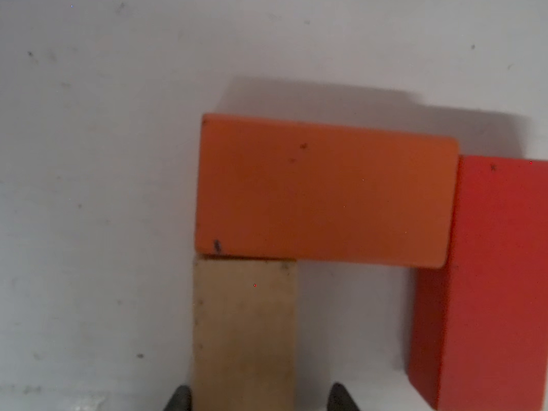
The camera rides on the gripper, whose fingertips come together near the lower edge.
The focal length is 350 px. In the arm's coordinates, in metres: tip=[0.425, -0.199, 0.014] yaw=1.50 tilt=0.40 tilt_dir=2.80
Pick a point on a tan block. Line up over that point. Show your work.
Tan block: at (243, 356)
Spot straight below the gripper: (258, 400)
Gap right in the image ≈ -0.004 m
Gap up in the image ≈ 0.018 m
Image right, in the arm's axes = (cos(yaw), sin(yaw)) = (cos(1.50), sin(1.50)) = (0.071, 0.997)
Image up, in the arm's axes = (-sin(yaw), cos(yaw)) = (-0.997, 0.071)
Move = gap right × image right + gap up × image up = -0.004 × (0.071, 0.997) + 0.018 × (-0.997, 0.071) = (-0.018, -0.003) m
Goal = tip + move = (0.425, -0.199) + (-0.018, -0.003) = (0.407, -0.202) m
Length of the move = √((-0.018)² + (-0.003)²) = 0.018 m
Lined up before the move (within 0.02 m)? 0.018 < 0.02, so yes
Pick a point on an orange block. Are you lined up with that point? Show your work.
Orange block: at (323, 191)
Spot straight below the gripper: (258, 400)
Gap right in the image ≈ 0.013 m
Gap up in the image ≈ 0.054 m
Image right, in the arm's axes = (cos(yaw), sin(yaw)) = (cos(1.50), sin(1.50)) = (0.071, 0.997)
Image up, in the arm's axes = (-sin(yaw), cos(yaw)) = (-0.997, 0.071)
Move = gap right × image right + gap up × image up = 0.013 × (0.071, 0.997) + 0.054 × (-0.997, 0.071) = (-0.053, 0.017) m
Goal = tip + move = (0.425, -0.199) + (-0.053, 0.017) = (0.372, -0.182) m
Length of the move = √((-0.053)² + 0.017²) = 0.056 m
Lined up (within 0.02 m)? 0.056 ≥ 0.02, so no
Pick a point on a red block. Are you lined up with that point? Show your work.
Red block: at (489, 286)
Spot straight below the gripper: (258, 400)
Gap right in the image ≈ 0.054 m
Gap up in the image ≈ 0.032 m
Image right, in the arm's axes = (cos(yaw), sin(yaw)) = (cos(1.50), sin(1.50)) = (0.071, 0.997)
Image up, in the arm's axes = (-sin(yaw), cos(yaw)) = (-0.997, 0.071)
Move = gap right × image right + gap up × image up = 0.054 × (0.071, 0.997) + 0.032 × (-0.997, 0.071) = (-0.028, 0.056) m
Goal = tip + move = (0.425, -0.199) + (-0.028, 0.056) = (0.397, -0.143) m
Length of the move = √((-0.028)² + 0.056²) = 0.063 m
Lined up (within 0.02 m)? 0.063 ≥ 0.02, so no
